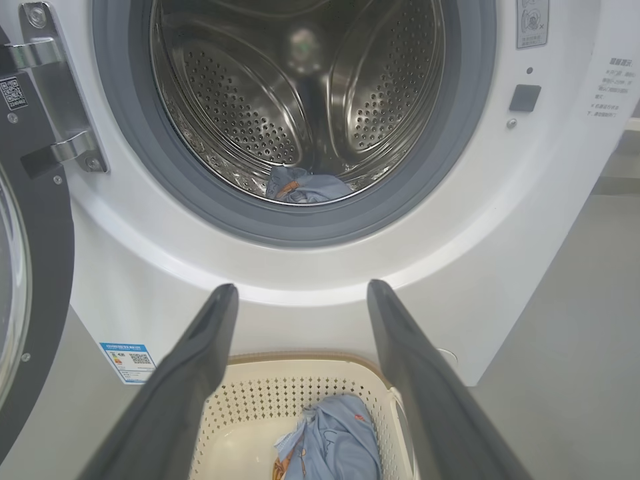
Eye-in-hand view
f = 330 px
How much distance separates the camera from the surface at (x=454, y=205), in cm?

~35.0 centimeters

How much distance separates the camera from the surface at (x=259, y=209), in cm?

~38.3 centimeters

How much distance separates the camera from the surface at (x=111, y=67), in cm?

~25.7 centimeters

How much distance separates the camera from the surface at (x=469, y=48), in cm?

~25.9 centimeters

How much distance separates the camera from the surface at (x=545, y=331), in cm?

~64.7 centimeters

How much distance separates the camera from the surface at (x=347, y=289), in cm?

~41.1 centimeters

